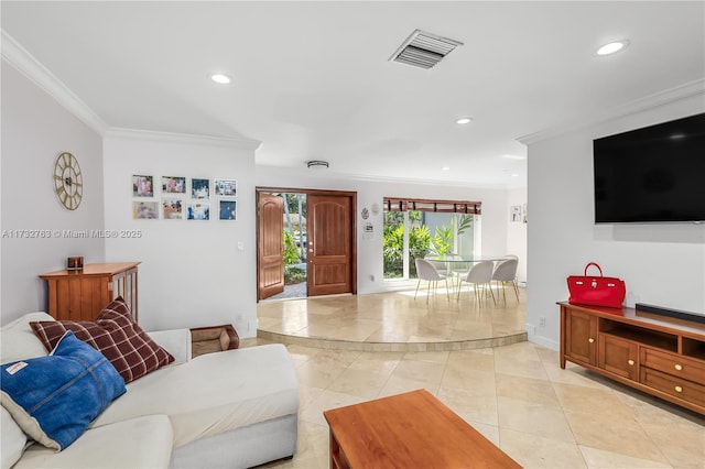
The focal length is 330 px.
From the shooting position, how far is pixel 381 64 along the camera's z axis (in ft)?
7.09

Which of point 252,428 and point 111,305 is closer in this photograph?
point 252,428

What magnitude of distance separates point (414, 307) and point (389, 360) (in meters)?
2.00

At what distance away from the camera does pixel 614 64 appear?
220 centimetres

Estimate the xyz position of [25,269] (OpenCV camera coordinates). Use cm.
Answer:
(-212, 23, 214)

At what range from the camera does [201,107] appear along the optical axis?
2.88 m

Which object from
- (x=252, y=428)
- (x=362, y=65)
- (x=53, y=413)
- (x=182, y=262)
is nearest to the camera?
(x=53, y=413)

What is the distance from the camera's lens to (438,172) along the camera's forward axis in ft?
19.7

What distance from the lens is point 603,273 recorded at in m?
3.14

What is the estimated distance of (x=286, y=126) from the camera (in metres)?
3.40

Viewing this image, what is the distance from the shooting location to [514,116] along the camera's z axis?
3.14 meters

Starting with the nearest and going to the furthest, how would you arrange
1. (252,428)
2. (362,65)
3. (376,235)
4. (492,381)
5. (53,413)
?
(53,413)
(252,428)
(362,65)
(492,381)
(376,235)

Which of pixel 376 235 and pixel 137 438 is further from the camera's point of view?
pixel 376 235

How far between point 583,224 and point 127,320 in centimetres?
404

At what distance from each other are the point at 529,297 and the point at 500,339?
62 centimetres

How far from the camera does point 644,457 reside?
1919 mm

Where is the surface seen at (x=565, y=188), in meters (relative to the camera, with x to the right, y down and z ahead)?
(2.25, -0.48, 3.47)

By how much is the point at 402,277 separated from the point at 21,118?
20.3 feet

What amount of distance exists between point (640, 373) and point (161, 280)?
4515mm

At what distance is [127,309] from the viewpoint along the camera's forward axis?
2324 mm

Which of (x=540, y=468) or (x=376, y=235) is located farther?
(x=376, y=235)

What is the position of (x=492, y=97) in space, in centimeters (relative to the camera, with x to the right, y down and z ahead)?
(115, -112, 270)

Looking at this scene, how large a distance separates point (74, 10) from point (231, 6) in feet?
2.58
